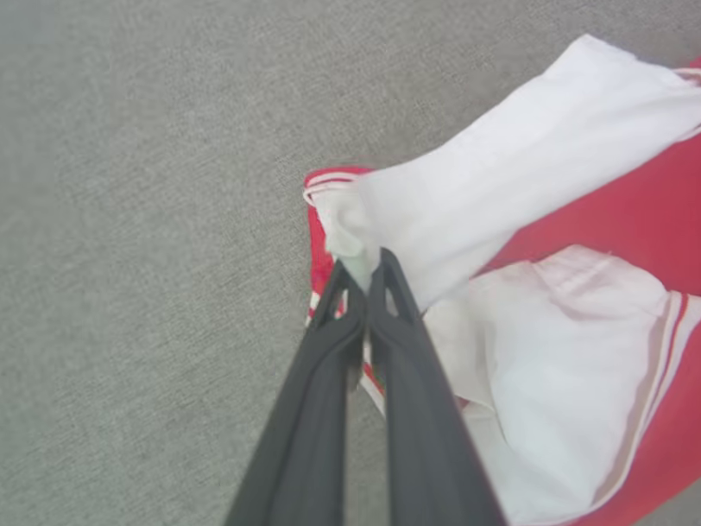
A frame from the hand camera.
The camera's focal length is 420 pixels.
Prompt: how far behind the spot at pixel column 624, row 509, depth-wise, is the spot at pixel column 76, row 157?
A. 9.8 centimeters
B. 16.2 centimeters
C. 6.0 centimeters
Response: C

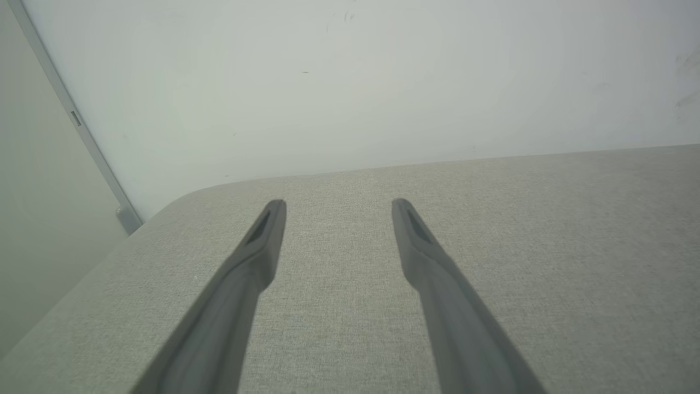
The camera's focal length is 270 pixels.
Prompt: how far behind the spot at pixel column 578, row 139, depth-wise, is the spot at pixel column 169, row 173?
A. 12.1 centimeters
B. 6.0 centimeters
Response: A

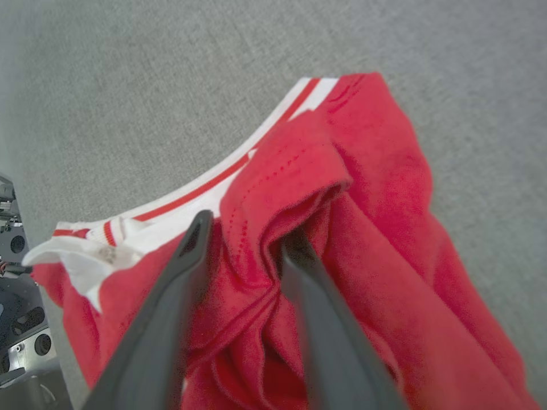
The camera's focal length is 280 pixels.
Prompt: how far behind the spot at pixel column 81, row 279, depth-wise, is the spot at pixel column 5, row 31?
A. 2.9 centimeters
B. 6.2 centimeters
C. 1.4 centimeters
Response: B

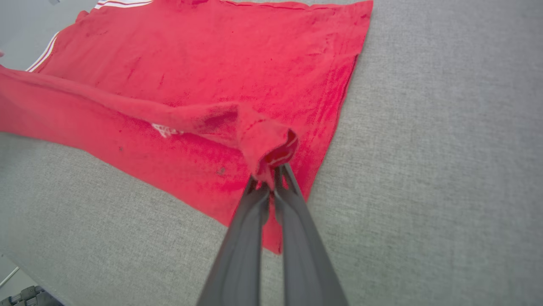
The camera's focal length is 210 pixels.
Prompt: how far behind the spot at pixel column 238, row 24, depth-wise, is the spot at pixel column 131, row 15?
A. 1.1 centimeters
B. 5.7 centimeters
C. 1.9 centimeters
D. 3.3 centimeters
Response: B

